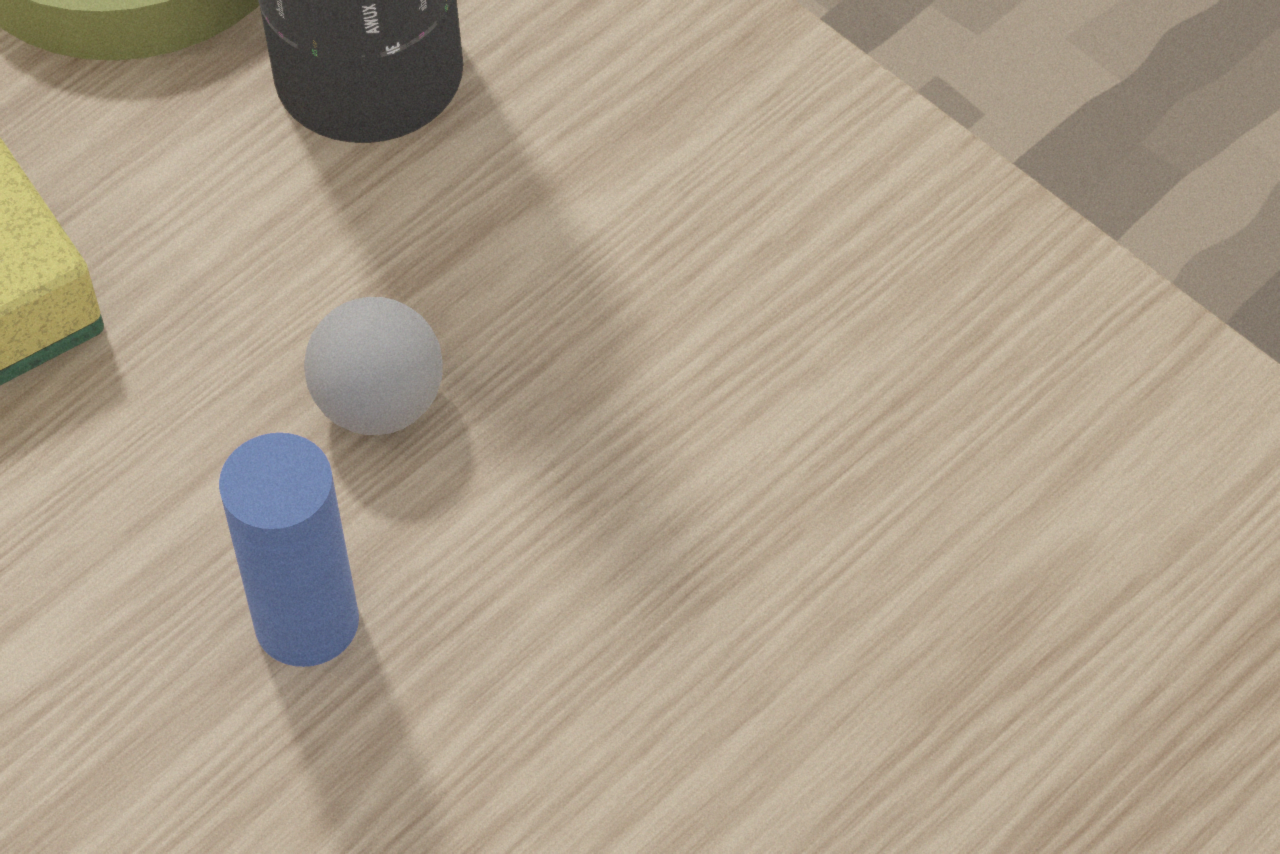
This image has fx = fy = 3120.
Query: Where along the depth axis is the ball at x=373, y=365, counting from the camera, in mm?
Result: 879 mm from the camera.
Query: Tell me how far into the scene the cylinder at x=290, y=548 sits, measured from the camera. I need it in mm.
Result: I'd say 815 mm.
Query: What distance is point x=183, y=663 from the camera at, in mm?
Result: Point x=183, y=663 sits about 870 mm away.
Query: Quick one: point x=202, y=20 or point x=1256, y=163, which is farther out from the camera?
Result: point x=1256, y=163
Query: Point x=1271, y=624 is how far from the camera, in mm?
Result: Its depth is about 871 mm.
